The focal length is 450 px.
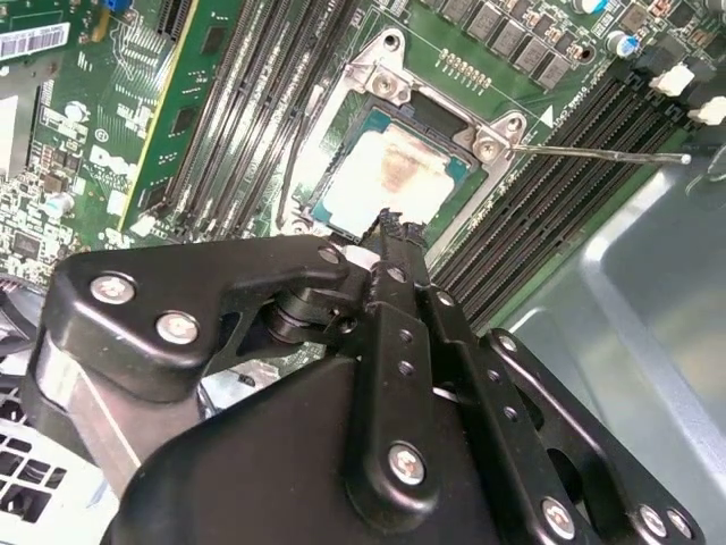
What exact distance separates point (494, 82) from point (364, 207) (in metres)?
0.07

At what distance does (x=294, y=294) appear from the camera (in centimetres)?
10.5

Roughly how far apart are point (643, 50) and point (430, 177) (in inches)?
3.31

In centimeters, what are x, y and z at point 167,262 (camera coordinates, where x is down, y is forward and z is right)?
(-0.1, 8.1, -3.5)

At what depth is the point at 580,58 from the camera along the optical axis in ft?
0.52

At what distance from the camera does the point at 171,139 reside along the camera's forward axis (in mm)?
158

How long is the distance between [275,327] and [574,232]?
0.15 metres

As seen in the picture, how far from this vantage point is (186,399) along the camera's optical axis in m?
0.07

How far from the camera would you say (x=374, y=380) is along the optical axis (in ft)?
0.25

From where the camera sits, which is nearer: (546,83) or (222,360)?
(222,360)

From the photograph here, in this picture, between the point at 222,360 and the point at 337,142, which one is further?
the point at 337,142

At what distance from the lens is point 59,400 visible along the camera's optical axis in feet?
0.23

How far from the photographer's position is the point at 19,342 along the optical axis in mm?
225

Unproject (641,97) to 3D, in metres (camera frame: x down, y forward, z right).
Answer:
(-0.062, 0.159, 0.100)

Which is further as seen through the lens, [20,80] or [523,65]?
[523,65]

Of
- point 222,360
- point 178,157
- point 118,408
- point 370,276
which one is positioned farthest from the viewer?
point 178,157

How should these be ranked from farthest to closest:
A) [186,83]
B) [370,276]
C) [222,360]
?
[186,83] > [370,276] > [222,360]

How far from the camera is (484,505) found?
7.1 centimetres

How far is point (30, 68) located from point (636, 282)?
0.22 metres

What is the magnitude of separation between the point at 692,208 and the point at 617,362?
6.5cm

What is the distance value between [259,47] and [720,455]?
0.623ft

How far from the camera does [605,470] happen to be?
0.09 meters

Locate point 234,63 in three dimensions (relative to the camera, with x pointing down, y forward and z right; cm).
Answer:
(-7.4, 16.0, -4.5)
